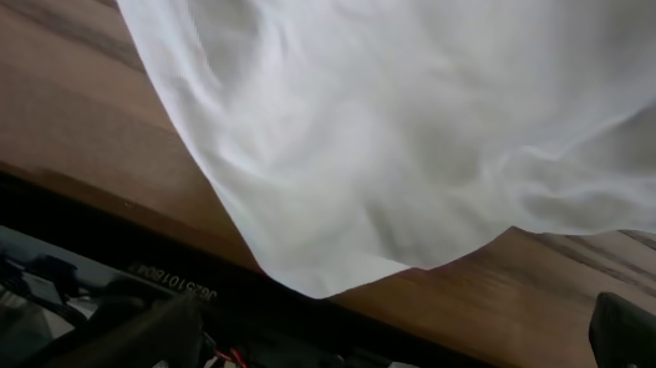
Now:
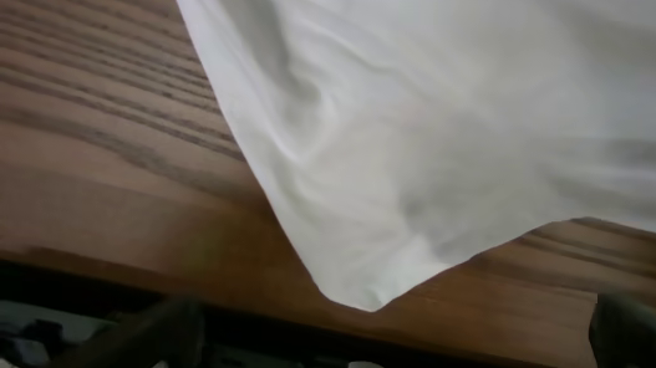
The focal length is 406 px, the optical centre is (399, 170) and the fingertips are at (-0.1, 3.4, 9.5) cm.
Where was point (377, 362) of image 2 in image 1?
[420, 366]
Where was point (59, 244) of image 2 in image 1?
[75, 171]
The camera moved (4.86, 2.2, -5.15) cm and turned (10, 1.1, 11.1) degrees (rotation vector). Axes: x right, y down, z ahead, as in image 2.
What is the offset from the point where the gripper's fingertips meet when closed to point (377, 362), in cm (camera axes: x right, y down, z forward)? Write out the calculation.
In image 1: (420, 366)
Lens distortion: small
Without the rotation = (420, 366) rotated by (-10, -1.1, -11.1) degrees = (463, 453)
Shift in y = 453 - 362 = 91 px
Pixels from centre = 453 - 170 = 283 px
Depth = (focal length × move down - pixels from centre × move ahead) / shift = (406 × 2.2 - 283 × (-5.15)) / 91 = (893.2 - (-1457.45)) / 91 = 2350.65 / 91 = 25.8 cm
Right of the camera = (x - centre x) × depth / focal length = (377 - 399) × 25.8 / 406 = -1.4 cm
Down from the camera = (y - centre y) × depth / focal length = (362 - 170) × 25.8 / 406 = 12.2 cm
From the fingertips = (right, down, depth) - fingertips = (-1.4, 12.2, 25.8) - (-0.1, 3.4, 9.5) = (-1.3, 8.8, 16.3) cm
Between the fingers? no
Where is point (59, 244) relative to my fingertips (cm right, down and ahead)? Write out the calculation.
In image 1: (75, 171)
Lens distortion: small
Without the rotation = (75, 171) rotated by (-10, -1.1, -11.1) degrees = (66, 309)
Shift in y = 309 - 244 = 65 px
Pixels from centre = 309 - 170 = 139 px
Depth = (focal length × move down - pixels from centre × move ahead) / shift = (406 × 2.2 - 139 × (-5.15)) / 65 = (893.2 - (-715.85)) / 65 = 1609.05 / 65 = 24.8 cm
Right of the camera ≈ -21.1 cm
Down from the camera ≈ 4.6 cm
From the fingertips = (right, down, depth) - fingertips = (-21.1, 4.6, 24.8) - (-0.1, 3.4, 9.5) = (-21.0, 1.2, 15.3) cm
Between the fingers? no
